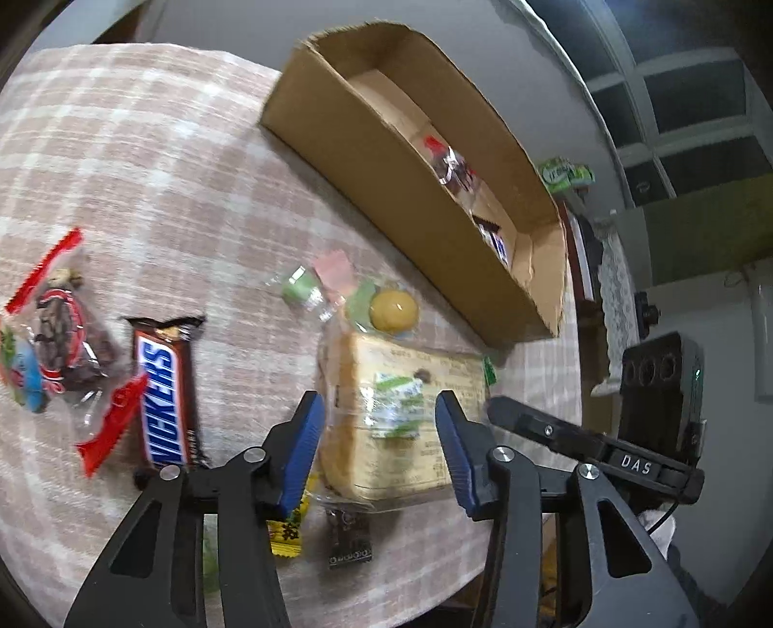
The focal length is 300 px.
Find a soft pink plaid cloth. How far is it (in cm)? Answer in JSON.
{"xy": [146, 194], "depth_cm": 10.0}
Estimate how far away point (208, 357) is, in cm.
11.5
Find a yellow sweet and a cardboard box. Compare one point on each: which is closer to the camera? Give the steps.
Yellow sweet: at (393, 308), depth ≈ 16.5 cm
Cardboard box: at (355, 94), depth ≈ 10.5 cm
Compare the depths: 10.5 < 16.5
Closer: cardboard box
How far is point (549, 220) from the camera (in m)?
0.275
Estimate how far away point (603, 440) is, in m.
0.110
